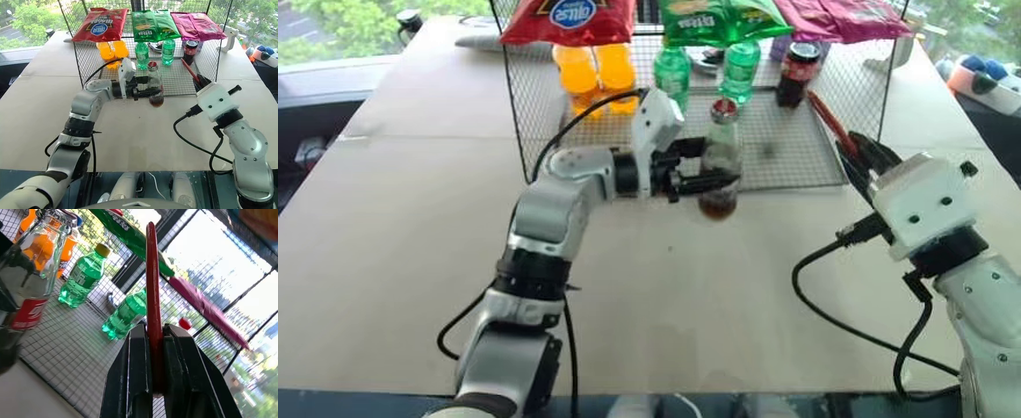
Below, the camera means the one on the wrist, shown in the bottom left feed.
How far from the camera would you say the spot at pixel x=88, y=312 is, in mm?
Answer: 456 mm
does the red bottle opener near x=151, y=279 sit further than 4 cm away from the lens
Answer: yes
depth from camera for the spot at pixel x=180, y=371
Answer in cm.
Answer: 6.4 cm
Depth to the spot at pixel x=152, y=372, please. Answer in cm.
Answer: 7.3 cm
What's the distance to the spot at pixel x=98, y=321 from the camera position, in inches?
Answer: 18.0 in
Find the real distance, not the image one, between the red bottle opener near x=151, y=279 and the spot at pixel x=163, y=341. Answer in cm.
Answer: 3.2 cm
